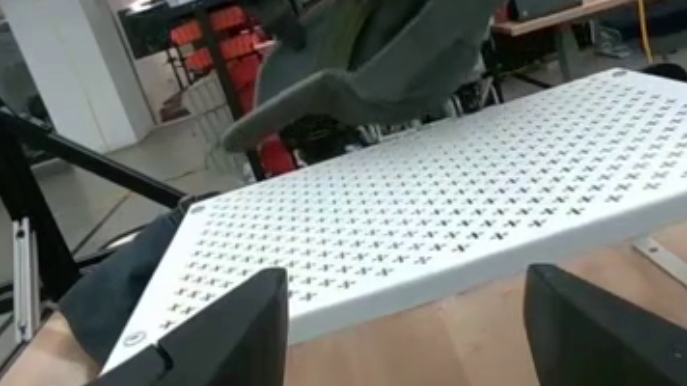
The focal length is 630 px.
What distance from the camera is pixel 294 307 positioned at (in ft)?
0.812

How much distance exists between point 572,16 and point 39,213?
1.998 m

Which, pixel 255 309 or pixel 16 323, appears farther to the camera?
pixel 16 323

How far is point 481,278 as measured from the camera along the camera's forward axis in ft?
0.792

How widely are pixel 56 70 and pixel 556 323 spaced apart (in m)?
5.674

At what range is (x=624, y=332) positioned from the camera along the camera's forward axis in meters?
0.077

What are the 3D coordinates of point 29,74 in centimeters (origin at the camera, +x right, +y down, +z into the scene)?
(-257.9, -97.6, 509.4)

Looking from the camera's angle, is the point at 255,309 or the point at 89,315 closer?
the point at 255,309

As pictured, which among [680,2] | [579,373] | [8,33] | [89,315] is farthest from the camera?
[8,33]

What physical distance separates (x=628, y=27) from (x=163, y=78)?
12.207 ft

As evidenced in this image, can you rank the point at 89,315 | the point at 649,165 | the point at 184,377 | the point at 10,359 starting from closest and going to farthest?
the point at 184,377
the point at 649,165
the point at 89,315
the point at 10,359

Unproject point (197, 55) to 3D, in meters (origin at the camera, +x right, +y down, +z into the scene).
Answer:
(-0.679, -0.643, 2.897)

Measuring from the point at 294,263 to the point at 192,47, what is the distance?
2.823 metres

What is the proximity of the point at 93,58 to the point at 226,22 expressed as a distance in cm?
286.7

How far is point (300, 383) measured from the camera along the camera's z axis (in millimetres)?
446

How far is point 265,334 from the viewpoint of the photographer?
86mm

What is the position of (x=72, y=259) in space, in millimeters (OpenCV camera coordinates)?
(-344, 84, 790)

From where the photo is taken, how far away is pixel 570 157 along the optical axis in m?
0.305

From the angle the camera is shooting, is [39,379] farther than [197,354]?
Yes

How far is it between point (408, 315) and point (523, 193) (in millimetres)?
229

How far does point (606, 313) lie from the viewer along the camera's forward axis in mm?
83

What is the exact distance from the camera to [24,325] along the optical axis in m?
0.692

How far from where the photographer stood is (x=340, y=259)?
27.8 cm
